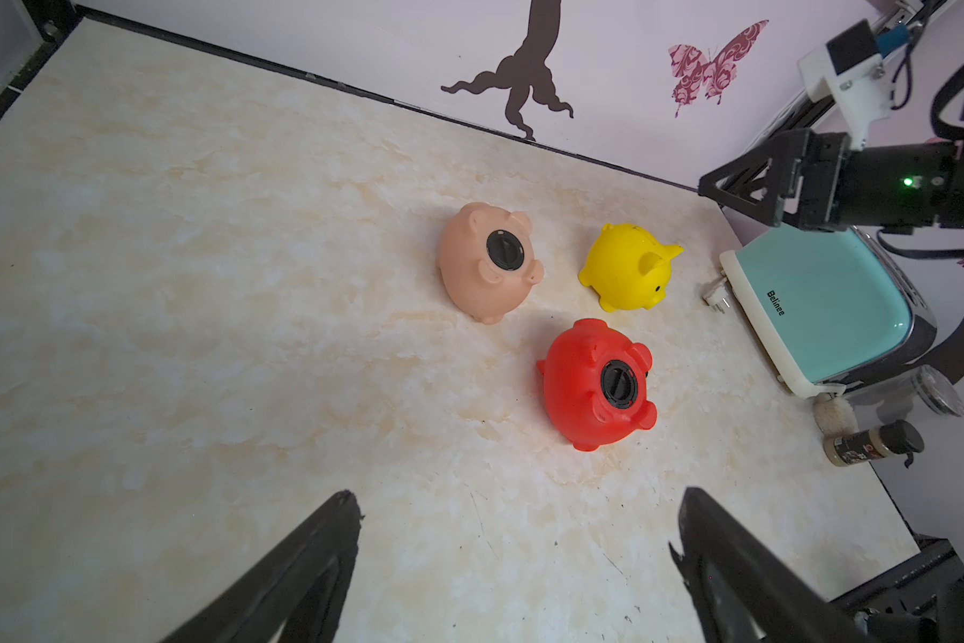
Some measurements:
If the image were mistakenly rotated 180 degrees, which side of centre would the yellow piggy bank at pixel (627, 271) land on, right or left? Left
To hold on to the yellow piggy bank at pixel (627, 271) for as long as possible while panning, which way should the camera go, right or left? Right
